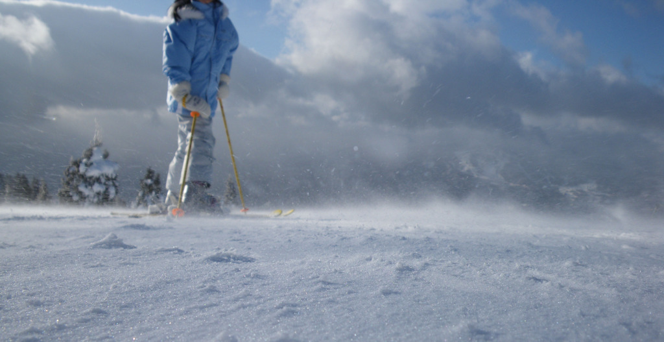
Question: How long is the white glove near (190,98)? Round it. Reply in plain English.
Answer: It's about 0.2m long.

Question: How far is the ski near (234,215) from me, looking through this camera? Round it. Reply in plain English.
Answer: About 2.0m from the camera.

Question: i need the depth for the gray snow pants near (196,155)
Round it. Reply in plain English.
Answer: 1.9m.

